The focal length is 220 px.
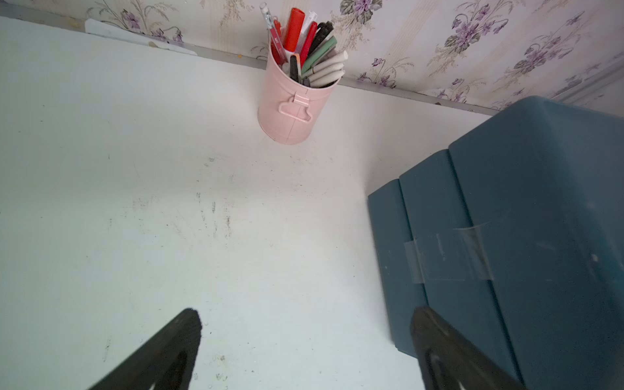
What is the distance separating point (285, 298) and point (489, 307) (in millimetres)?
202

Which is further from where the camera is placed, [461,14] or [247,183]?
[461,14]

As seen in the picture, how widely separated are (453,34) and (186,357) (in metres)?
0.583

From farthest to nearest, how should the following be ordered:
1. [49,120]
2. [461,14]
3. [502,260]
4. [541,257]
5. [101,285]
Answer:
[461,14] > [49,120] > [101,285] > [502,260] > [541,257]

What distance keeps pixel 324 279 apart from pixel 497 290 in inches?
7.14

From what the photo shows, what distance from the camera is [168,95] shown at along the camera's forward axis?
1.028 feet

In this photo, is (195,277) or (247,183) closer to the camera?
(195,277)

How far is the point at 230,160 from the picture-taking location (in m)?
0.311

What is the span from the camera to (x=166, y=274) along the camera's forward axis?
0.245m

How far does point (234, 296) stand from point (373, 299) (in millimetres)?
185

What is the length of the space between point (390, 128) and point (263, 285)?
0.350m

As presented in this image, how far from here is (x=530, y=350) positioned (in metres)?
0.154

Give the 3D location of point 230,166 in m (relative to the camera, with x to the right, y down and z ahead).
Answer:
(-0.115, -0.038, 0.309)

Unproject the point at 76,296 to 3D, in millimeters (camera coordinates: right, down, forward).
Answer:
(-236, 95, 216)

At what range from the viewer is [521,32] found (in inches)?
17.42

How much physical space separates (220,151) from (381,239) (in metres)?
0.258

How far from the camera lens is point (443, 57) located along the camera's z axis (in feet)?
1.534

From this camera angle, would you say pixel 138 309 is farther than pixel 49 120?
No

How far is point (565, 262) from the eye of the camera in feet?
0.459

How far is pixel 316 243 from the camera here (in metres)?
0.311

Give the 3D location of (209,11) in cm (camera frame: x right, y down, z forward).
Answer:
(-15.9, -26.5, 33.3)

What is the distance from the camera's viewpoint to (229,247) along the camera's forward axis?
27.5 centimetres

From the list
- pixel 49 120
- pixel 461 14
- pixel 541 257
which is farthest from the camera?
pixel 461 14
